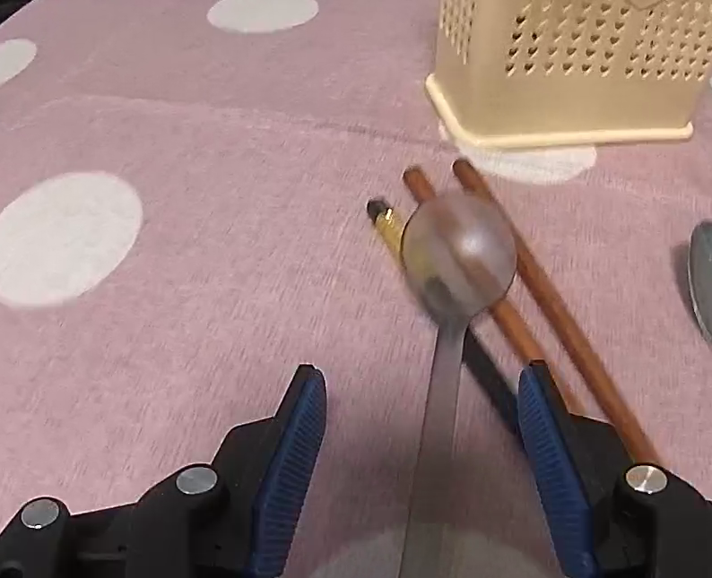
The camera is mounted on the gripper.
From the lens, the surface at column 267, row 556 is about 7.3 cm away.
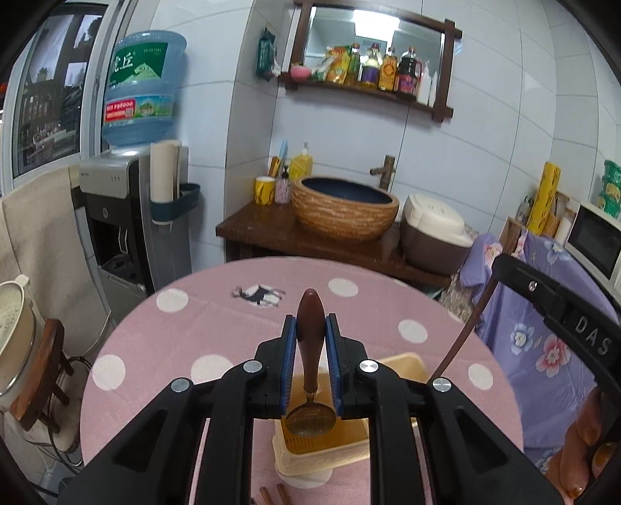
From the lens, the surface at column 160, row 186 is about 53.0 cm away.
